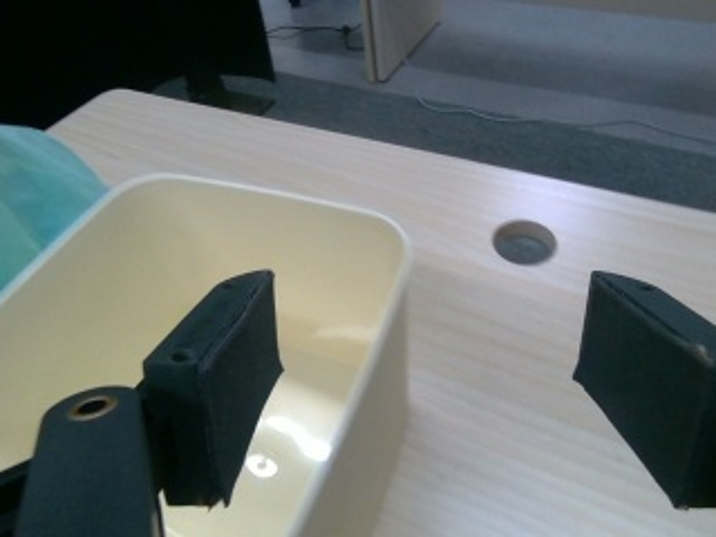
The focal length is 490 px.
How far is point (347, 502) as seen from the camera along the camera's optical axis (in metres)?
0.193

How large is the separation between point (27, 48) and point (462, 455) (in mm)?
1444

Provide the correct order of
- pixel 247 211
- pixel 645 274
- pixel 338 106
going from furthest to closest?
pixel 338 106, pixel 645 274, pixel 247 211

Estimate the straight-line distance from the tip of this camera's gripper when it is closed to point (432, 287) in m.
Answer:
0.255

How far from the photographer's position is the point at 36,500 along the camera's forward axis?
0.165 ft

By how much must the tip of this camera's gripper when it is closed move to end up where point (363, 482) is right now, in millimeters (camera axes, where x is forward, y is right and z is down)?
(100, -12, 87)

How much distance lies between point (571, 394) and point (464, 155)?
49.38 inches

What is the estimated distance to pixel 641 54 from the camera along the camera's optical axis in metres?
1.749

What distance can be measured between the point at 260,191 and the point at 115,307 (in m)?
0.097

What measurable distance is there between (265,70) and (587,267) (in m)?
1.396

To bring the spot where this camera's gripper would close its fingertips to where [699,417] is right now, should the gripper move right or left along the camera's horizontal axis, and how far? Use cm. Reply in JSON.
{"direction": "right", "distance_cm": 3.3}

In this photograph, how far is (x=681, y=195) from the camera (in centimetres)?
126.0

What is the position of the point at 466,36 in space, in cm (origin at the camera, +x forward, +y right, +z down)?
(196.5, 44.6, -95.0)

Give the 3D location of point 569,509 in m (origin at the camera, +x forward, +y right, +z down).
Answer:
(0.255, 0.114, 0.130)

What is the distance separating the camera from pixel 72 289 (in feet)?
0.752

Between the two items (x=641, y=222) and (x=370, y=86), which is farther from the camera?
(x=370, y=86)

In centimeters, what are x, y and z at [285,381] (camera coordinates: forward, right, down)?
(32.8, -4.8, 7.5)

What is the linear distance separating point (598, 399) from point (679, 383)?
0.92 inches

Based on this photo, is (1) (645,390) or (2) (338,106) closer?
(1) (645,390)

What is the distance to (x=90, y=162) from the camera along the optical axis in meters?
0.523

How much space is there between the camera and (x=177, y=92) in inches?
67.38

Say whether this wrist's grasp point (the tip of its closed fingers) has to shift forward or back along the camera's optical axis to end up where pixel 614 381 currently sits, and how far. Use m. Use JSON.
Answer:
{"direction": "back", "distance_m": 0.026}

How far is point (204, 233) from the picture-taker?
0.874ft

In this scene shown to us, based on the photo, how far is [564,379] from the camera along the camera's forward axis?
30.3 cm

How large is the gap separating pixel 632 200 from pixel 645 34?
6.255 feet

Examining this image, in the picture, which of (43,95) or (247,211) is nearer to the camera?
(247,211)

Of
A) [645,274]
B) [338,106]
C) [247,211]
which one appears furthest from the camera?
[338,106]
